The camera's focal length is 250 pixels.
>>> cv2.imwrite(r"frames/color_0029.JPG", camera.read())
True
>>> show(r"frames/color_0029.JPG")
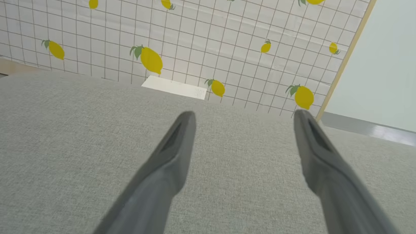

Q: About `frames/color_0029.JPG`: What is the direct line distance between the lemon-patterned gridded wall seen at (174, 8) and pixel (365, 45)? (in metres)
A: approximately 0.757 m
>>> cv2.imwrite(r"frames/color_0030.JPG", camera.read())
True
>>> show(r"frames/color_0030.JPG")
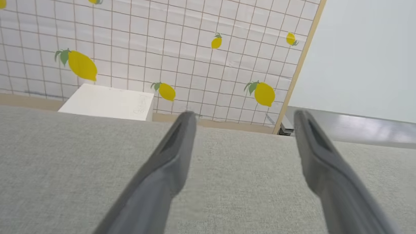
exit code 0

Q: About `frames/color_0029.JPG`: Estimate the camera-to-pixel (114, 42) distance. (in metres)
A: approximately 0.862 m
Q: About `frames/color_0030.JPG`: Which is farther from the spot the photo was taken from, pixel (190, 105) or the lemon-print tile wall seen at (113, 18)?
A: pixel (190, 105)
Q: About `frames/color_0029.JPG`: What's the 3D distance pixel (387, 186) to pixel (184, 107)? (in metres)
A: approximately 0.306 m
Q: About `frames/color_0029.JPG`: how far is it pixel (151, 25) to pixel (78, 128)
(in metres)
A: approximately 0.603 m
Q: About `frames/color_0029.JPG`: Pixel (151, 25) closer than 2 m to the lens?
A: yes
